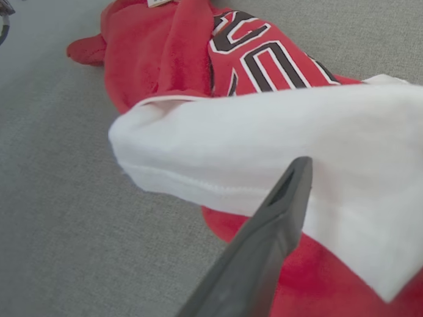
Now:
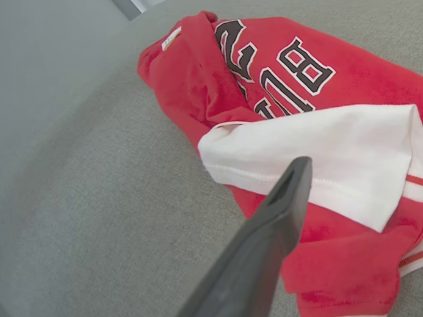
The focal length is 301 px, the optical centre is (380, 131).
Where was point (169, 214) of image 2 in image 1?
[53, 187]
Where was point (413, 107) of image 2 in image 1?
moved
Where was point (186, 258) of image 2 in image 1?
[72, 229]
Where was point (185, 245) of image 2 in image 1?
[71, 217]
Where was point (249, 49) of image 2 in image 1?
moved
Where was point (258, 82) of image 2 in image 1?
moved
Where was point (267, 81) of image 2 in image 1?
moved
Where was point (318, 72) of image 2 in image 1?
moved
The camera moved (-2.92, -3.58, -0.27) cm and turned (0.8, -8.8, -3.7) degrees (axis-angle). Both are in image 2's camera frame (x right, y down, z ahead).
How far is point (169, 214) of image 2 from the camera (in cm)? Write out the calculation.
In image 1: (53, 187)
Lens distortion: too large to triangulate
Depth: about 22.4 cm
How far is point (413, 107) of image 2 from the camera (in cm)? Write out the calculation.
In image 1: it moved, so can't triangulate
Depth: about 15.1 cm
